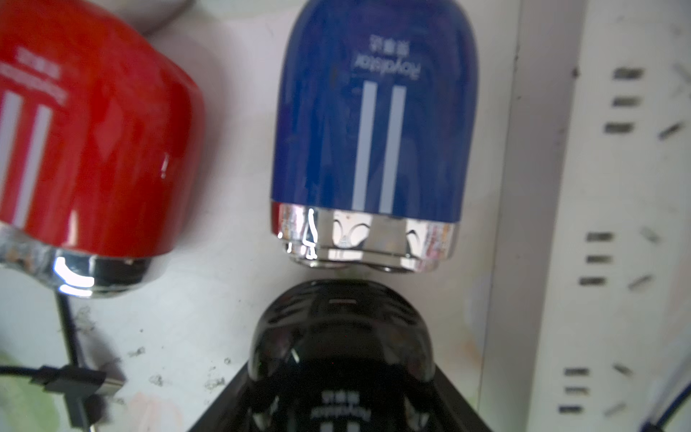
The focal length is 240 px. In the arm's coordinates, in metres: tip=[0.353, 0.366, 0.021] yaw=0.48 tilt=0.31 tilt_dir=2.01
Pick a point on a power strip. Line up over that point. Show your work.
Power strip: pixel (617, 225)
Where the gripper would land: (340, 357)
Gap right in the image ≈ 0.079 m
Gap up in the image ≈ 0.055 m
Image right, in the arm's axes = (cos(yaw), sin(yaw)) = (cos(0.48), sin(0.48)) = (0.887, 0.462)
Image up, in the arm's axes = (-sin(yaw), cos(yaw)) = (-0.462, 0.887)
Move = gap right × image right + gap up × image up = 0.079 × (0.887, 0.462) + 0.055 × (-0.462, 0.887) = (0.045, 0.085) m
Target = tip + move = (0.353, 0.366) + (0.045, 0.085) = (0.398, 0.451) m
Length of the move = √(0.045² + 0.085²) = 0.096 m
Lined up to begin with (within 0.02 m)? 0.096 ≥ 0.02, so no
